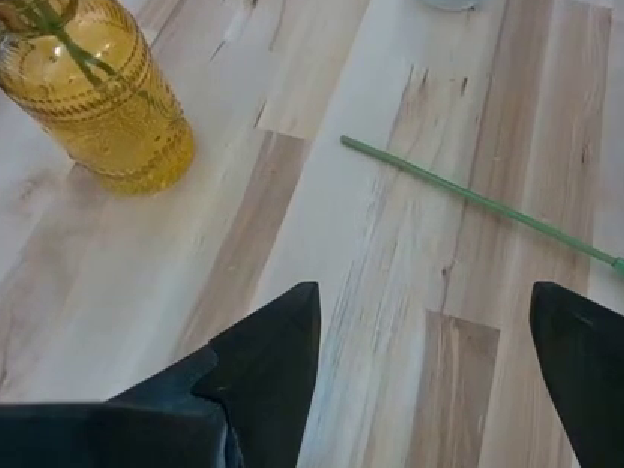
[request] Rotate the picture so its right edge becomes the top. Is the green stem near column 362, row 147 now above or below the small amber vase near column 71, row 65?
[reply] above
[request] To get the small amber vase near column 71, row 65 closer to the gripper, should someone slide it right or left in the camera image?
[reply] right
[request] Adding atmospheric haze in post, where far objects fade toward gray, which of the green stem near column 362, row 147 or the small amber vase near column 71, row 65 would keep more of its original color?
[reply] the small amber vase
